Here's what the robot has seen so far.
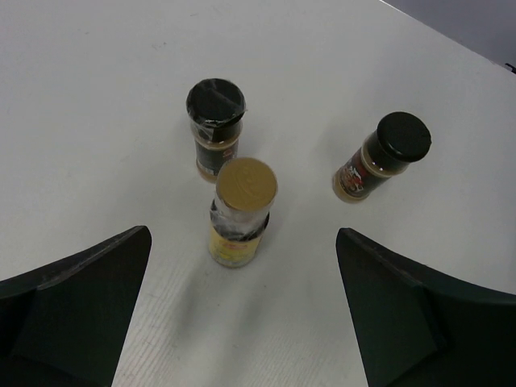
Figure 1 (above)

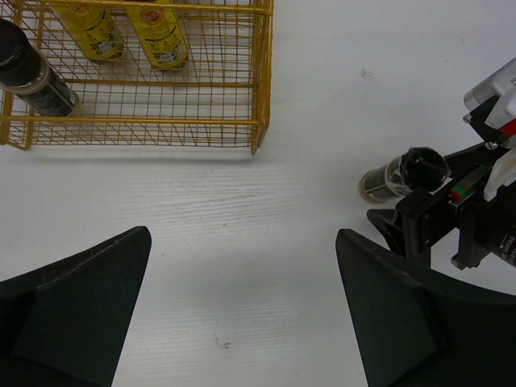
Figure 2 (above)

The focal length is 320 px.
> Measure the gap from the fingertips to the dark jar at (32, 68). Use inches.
8.3
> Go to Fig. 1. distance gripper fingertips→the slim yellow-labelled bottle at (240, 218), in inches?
0.3
